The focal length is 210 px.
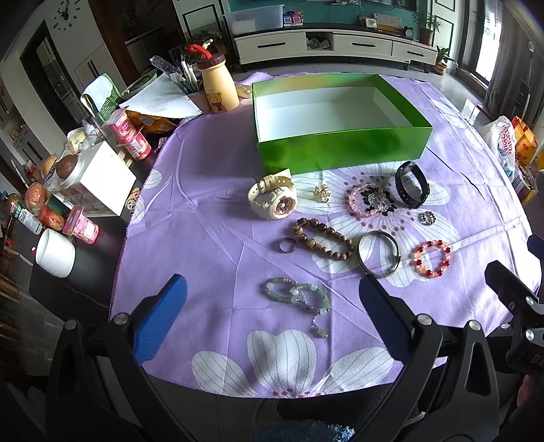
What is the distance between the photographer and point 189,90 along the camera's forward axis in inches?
15.93

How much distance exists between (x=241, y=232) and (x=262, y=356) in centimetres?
15.7

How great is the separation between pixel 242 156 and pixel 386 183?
0.780 ft

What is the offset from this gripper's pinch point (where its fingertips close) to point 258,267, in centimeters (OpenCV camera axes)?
(-1.6, 2.7, 11.4)

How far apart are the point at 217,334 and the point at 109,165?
13.65 inches

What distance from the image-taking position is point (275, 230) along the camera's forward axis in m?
0.266

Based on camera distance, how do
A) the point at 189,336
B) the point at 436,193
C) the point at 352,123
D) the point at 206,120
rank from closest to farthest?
1. the point at 189,336
2. the point at 436,193
3. the point at 352,123
4. the point at 206,120

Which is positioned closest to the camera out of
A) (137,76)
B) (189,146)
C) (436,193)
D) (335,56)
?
(436,193)

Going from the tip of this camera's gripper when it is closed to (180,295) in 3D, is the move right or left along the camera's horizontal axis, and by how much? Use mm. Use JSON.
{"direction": "left", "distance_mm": 49}

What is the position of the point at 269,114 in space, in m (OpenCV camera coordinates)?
(-0.005, -0.211, 0.399)

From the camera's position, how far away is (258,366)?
0.183 meters

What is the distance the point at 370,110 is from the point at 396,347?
44.7 cm

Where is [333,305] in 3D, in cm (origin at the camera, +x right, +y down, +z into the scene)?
(6.8, 9.9, 20.9)

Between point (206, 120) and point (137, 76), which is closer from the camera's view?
point (206, 120)

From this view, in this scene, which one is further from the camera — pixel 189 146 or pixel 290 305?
pixel 189 146

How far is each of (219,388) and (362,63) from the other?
89.89 inches

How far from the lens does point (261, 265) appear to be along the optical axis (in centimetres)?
24.5

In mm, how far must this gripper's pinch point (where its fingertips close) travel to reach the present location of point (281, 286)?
109

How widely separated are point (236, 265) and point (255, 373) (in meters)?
0.133

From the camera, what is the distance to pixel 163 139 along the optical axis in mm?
430

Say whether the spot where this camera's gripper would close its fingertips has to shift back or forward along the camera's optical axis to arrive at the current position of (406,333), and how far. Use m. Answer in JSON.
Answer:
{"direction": "back", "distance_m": 0.072}

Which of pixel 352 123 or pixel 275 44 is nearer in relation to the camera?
pixel 352 123

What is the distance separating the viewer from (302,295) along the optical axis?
22.0cm

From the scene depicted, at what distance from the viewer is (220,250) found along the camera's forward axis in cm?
26.3

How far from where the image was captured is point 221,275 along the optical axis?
0.802 ft

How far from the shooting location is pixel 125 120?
32.5 cm

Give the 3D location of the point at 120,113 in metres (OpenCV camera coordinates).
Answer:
(-0.312, -0.211, 0.307)
